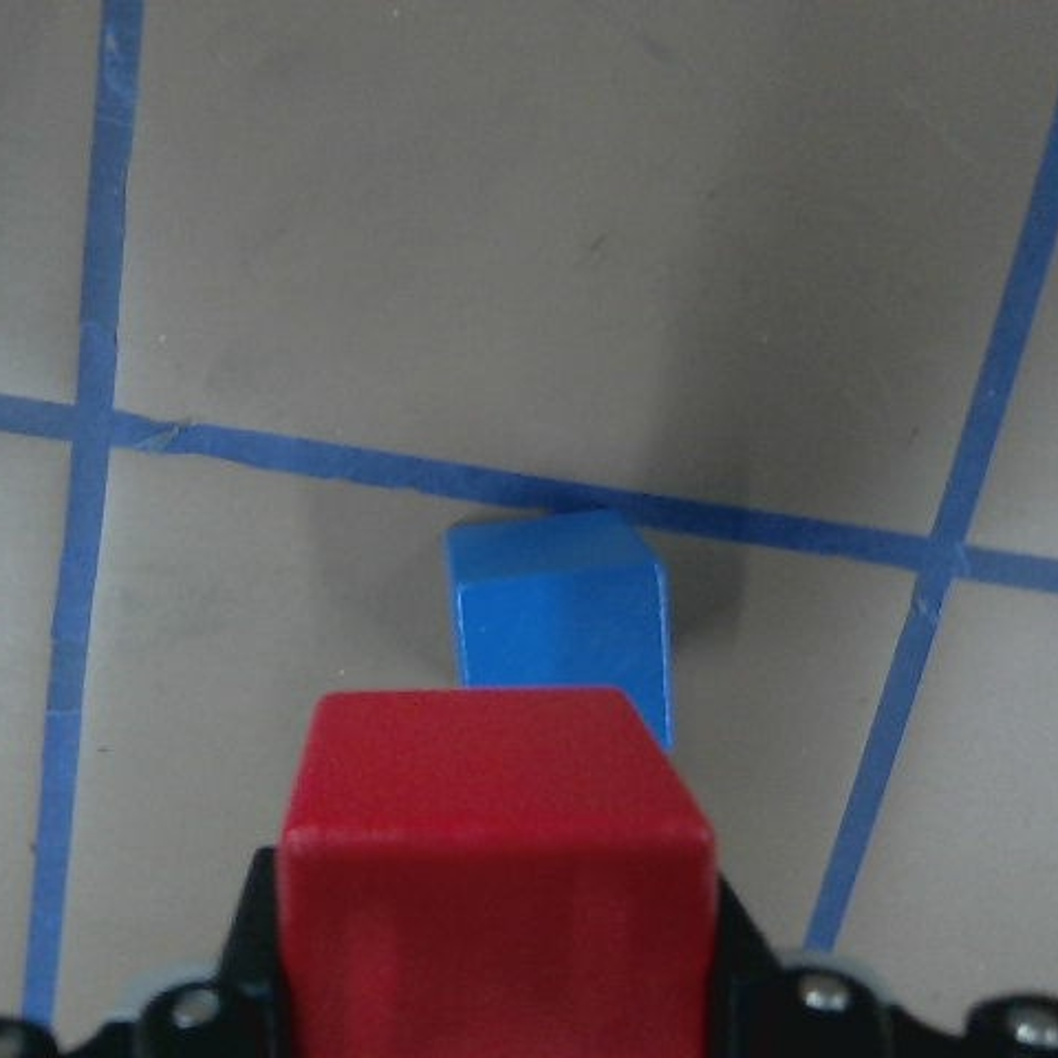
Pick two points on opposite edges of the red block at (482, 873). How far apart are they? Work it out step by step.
Actual size ≈ 5.1 cm
Edge pixels: (278, 873), (715, 873)
Size in the image = 715 - 278 = 437 px
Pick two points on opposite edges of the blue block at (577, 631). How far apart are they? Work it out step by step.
Actual size ≈ 4.8 cm
Edge pixels: (457, 639), (666, 626)
Size in the image = √((666 - 457)² + (639 - 626)²) = 209 px
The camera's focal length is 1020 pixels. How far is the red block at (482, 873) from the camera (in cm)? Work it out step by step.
Distance = focal length × actual size / size in the image = 1020 × 5.1 / 437 = 11.9 cm
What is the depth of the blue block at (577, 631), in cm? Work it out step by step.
Distance = focal length × actual size / size in the image = 1020 × 4.8 / 209 = 23.4 cm
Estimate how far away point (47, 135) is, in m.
0.252
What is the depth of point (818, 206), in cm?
26.1
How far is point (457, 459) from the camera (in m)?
0.276
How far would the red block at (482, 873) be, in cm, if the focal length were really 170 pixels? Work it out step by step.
Distance = focal length × actual size / size in the image = 170 × 5.1 / 437 = 2.0 cm
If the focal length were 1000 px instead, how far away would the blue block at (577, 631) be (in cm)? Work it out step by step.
Distance = focal length × actual size / size in the image = 1000 × 4.8 / 209 = 23.0 cm
